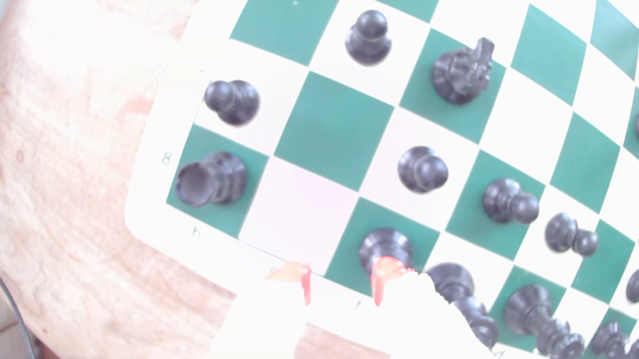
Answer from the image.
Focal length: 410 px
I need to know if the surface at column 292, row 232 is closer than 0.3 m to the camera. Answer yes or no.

yes

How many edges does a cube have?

12 edges

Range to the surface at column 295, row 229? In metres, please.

approx. 0.163 m

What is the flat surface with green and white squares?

It is a chessboard.

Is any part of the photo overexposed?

Yes, the gripper at the bottom is washed out to white.

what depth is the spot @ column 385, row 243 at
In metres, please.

approx. 0.154 m

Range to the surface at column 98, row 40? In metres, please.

approx. 0.157 m

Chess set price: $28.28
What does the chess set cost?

$28.28

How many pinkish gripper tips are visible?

Two

